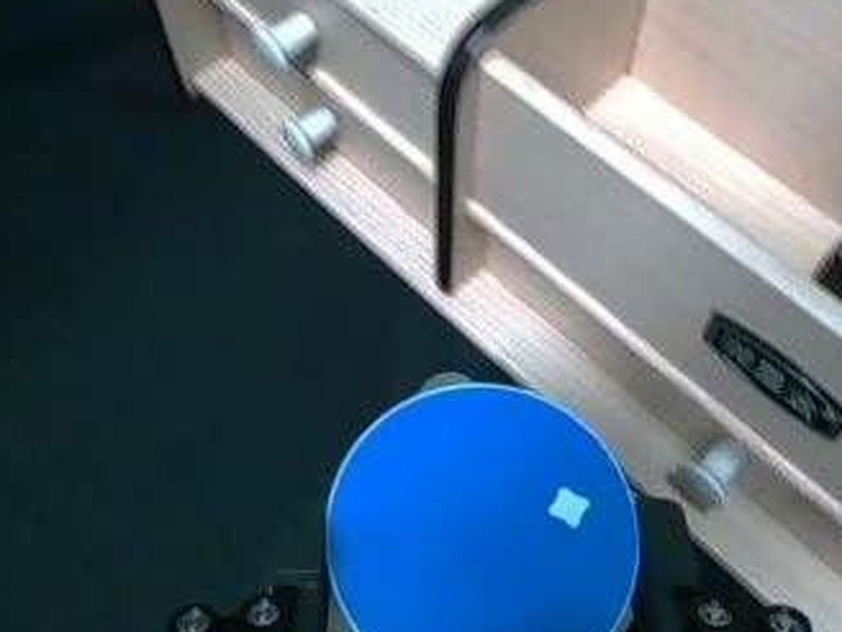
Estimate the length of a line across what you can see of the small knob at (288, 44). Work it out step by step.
True span ≈ 1.5 cm
Opposite edges: (258, 54), (317, 35)
Apparent span = √((317 - 258)² + (54 - 35)²) = 62 px
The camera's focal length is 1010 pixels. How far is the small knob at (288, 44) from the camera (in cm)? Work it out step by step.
Depth = focal length × true span / apparent span = 1010 × 1.5 / 62 = 24.4 cm
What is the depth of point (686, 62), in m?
0.24
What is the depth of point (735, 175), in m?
0.24
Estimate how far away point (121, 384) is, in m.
0.26
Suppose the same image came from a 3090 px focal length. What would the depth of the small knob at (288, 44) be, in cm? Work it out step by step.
Depth = focal length × true span / apparent span = 3090 × 1.5 / 62 = 74.8 cm
